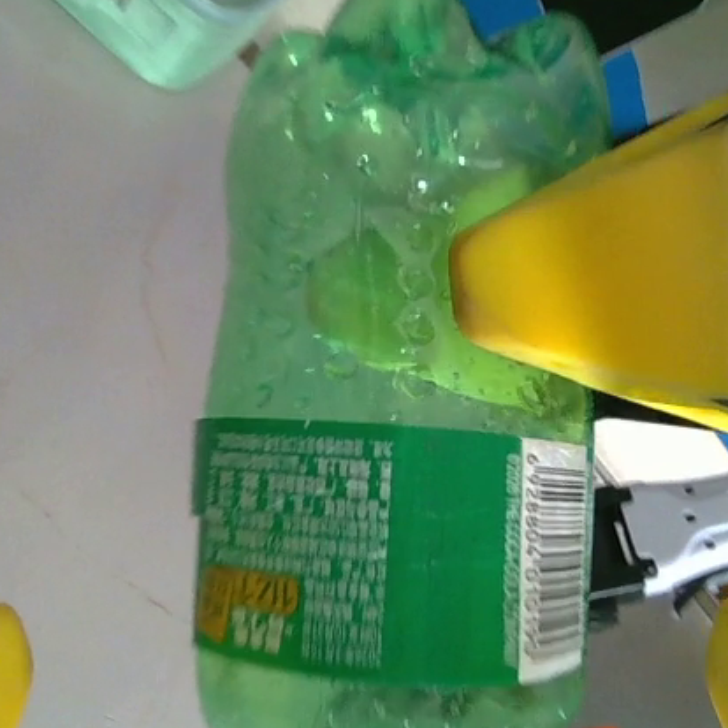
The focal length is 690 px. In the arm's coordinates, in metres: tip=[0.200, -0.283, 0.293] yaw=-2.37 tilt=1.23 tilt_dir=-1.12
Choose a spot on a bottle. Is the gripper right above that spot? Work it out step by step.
Bottle: at (389, 542)
Spot straight below the gripper: (366, 638)
Offset right in the image ~ -0.008 m (measured in the arm's xy plane; from this camera angle, the point appears right of the landing spot)
Offset up in the image ~ 0.006 m
Image right, in the arm's axes = (cos(yaw), sin(yaw)) = (cos(-2.37), sin(-2.37)) = (-0.717, -0.697)
Image up, in the arm's axes = (-sin(yaw), cos(yaw)) = (0.697, -0.717)
Move = offset right * image right + offset up * image up = -0.008 * (-0.717, -0.697) + 0.006 * (0.697, -0.717) = (0.010, 0.001) m
New position = tip + move = (0.200, -0.283) + (0.010, 0.001) = (0.210, -0.282) m
Length of the move = sqrt(0.010**2 + 0.001**2) = 0.010 m
Lined up (within 0.02 m)? 0.010 < 0.02, so yes
